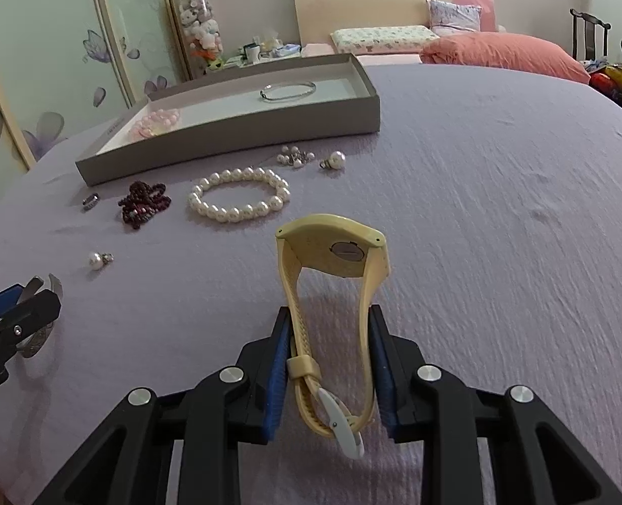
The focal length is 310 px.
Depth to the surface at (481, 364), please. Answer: 11.4 cm
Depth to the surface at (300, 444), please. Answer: 10.6 cm
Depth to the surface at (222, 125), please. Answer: 24.6 cm
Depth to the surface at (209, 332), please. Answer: 14.7 cm
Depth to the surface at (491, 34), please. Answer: 93.3 cm
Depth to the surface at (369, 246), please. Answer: 11.4 cm
